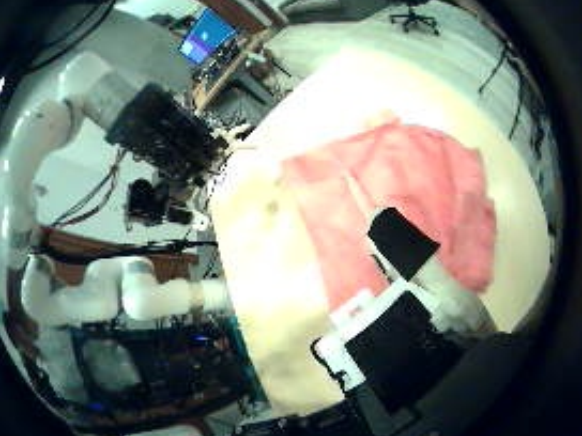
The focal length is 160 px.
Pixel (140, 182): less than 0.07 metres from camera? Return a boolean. false
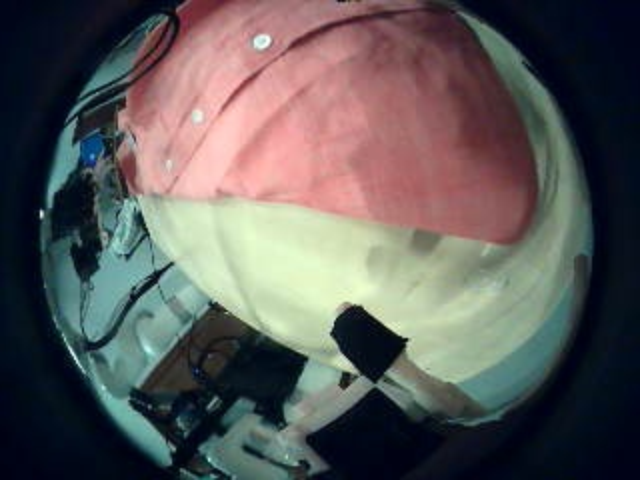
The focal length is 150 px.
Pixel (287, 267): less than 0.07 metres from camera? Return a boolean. false
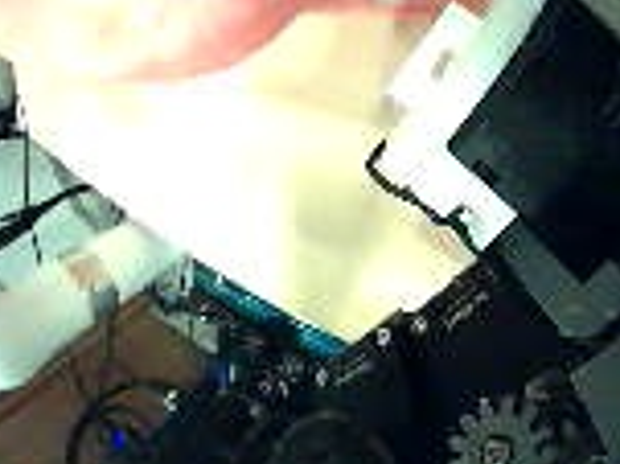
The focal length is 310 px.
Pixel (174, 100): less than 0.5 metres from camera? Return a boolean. true
